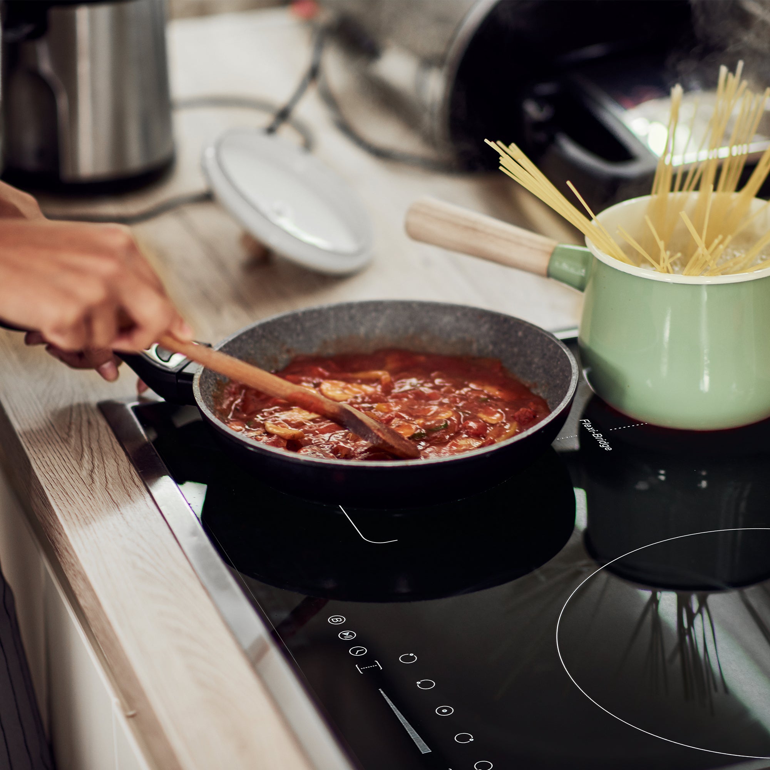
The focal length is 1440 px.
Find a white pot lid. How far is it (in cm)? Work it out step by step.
Location: (289, 201)
Opposite edges: (212, 142), (368, 261)
Apparent size = √((368 − 212)² + (261 − 142)²) = 196 px
Actual size ≈ 17.0 cm
Depth = focal length × actual size ÷ apparent size = 1440 × 17.0 ÷ 196 = 124.9 cm
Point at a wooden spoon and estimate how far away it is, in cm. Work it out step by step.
Location: (296, 397)
Opposite edges: (162, 337), (419, 452)
Apparent size = √((419 − 162)² + (452 − 337)²) = 282 px
Actual size ≈ 17.2 cm
Depth = focal length × actual size ÷ apparent size = 1440 × 17.2 ÷ 282 = 87.8 cm
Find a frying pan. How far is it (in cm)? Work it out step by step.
Location: (370, 337)
Opposite edges: (124, 359), (573, 392)
Apparent size = √((573 − 124)² + (392 − 359)²) = 450 px
Actual size ≈ 29.8 cm
Depth = focal length × actual size ÷ apparent size = 1440 × 29.8 ÷ 450 = 95.4 cm
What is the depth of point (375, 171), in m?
1.44
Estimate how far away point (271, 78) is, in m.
1.69
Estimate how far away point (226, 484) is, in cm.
92.5
